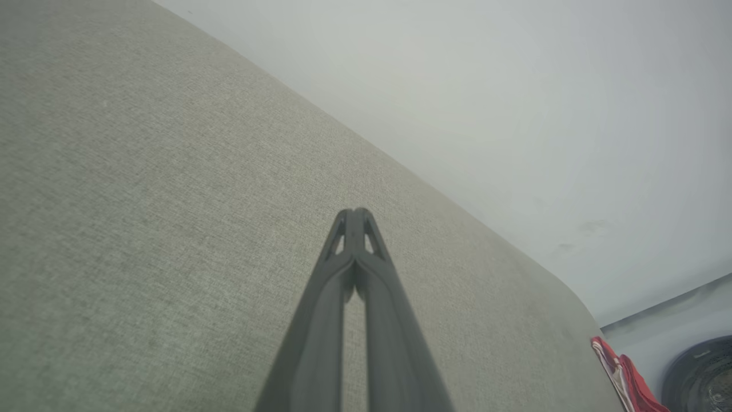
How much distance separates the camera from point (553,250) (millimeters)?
829 millimeters
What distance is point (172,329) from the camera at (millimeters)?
146 millimeters
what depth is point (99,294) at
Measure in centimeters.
13.5 centimeters
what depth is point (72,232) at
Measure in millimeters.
143 millimeters
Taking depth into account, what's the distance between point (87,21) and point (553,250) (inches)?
41.9 inches
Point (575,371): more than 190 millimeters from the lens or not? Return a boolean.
true
